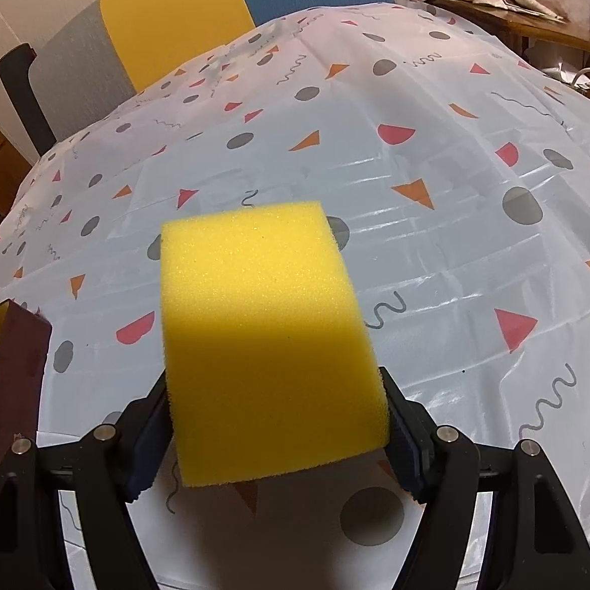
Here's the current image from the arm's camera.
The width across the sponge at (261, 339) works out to 6.6 centimetres.
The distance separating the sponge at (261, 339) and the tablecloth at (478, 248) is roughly 14.7 centimetres.
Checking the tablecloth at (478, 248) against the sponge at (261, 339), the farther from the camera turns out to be the tablecloth.
